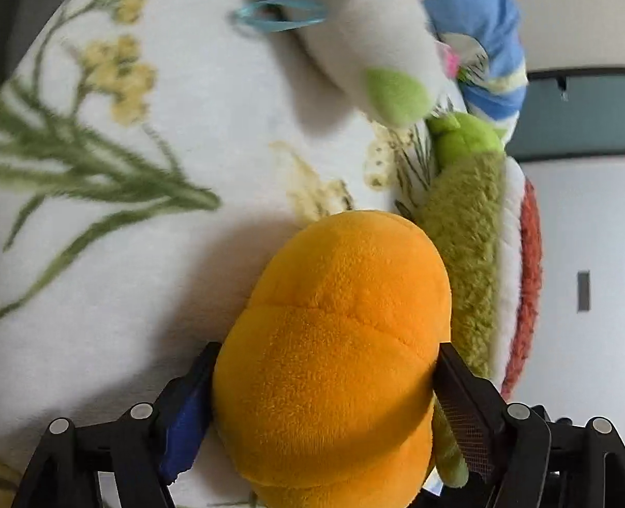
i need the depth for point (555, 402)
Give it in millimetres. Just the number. 1349
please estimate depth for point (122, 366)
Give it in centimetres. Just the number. 8.3
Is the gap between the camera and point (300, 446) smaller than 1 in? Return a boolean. false
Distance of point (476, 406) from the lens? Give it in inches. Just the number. 2.8
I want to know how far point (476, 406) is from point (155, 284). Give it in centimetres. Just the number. 10.2
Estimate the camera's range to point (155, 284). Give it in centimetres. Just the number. 9.3
